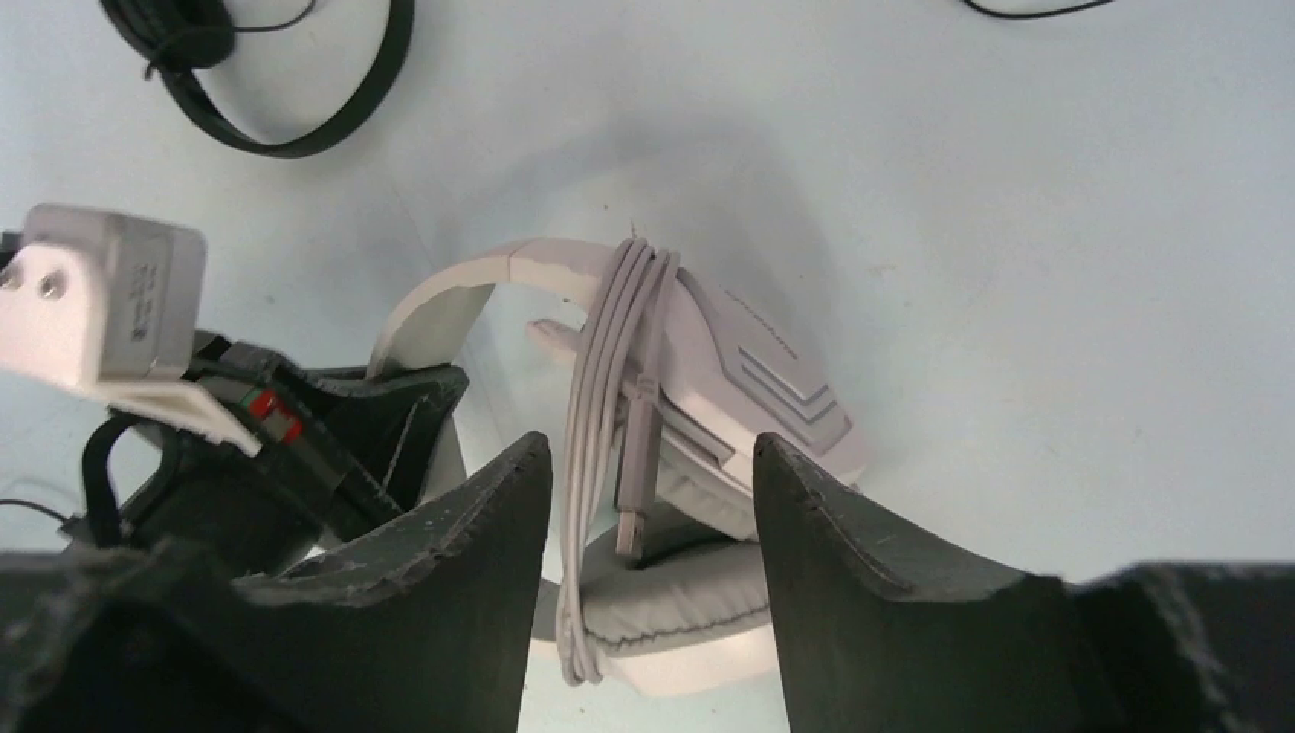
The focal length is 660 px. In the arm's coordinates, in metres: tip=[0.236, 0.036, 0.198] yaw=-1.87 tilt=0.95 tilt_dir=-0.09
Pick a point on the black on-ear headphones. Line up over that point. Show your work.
Black on-ear headphones: at (182, 31)
Where the gripper would land: (705, 431)
Offset right in the picture ≈ -0.323 m
Offset up in the picture ≈ 0.224 m
Picture right, in the arm's axes = (cos(yaw), sin(yaw)) = (cos(-1.87), sin(-1.87)) = (-0.295, -0.956)
Picture up, in the arm's axes = (-sin(yaw), cos(yaw)) = (0.956, -0.295)
Move = offset right * picture right + offset up * picture up = -0.323 * (-0.295, -0.956) + 0.224 * (0.956, -0.295) = (0.309, 0.243) m
New position = tip + move = (0.236, 0.036) + (0.309, 0.243) = (0.545, 0.279) m
Distance to move = sqrt(0.309^2 + 0.243^2) = 0.393 m
Already lined up (within 0.02 m)? 0.393 >= 0.02, so no
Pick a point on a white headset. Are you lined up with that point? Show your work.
White headset: at (658, 622)
Where the gripper would land: (705, 431)
Offset right in the picture ≈ -0.020 m
Offset up in the picture ≈ -0.066 m
Picture right, in the arm's axes = (cos(yaw), sin(yaw)) = (cos(-1.87), sin(-1.87)) = (-0.295, -0.956)
Picture up, in the arm's axes = (-sin(yaw), cos(yaw)) = (0.956, -0.295)
Move = offset right * picture right + offset up * picture up = -0.020 * (-0.295, -0.956) + (-0.066) * (0.956, -0.295) = (-0.057, 0.039) m
New position = tip + move = (0.236, 0.036) + (-0.057, 0.039) = (0.179, 0.075) m
Distance to move = sqrt((-0.057)^2 + 0.039^2) = 0.069 m
Lined up (within 0.02 m)? 0.069 >= 0.02, so no
